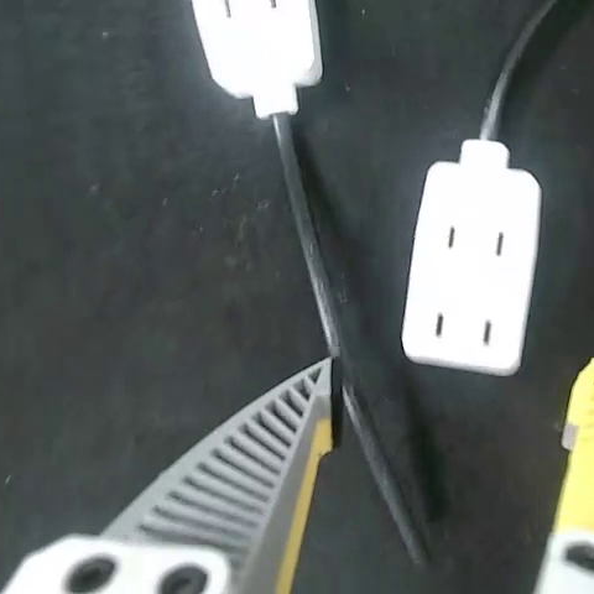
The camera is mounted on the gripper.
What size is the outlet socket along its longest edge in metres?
0.055 m

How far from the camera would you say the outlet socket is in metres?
0.131 m

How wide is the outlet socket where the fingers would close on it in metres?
0.028 m

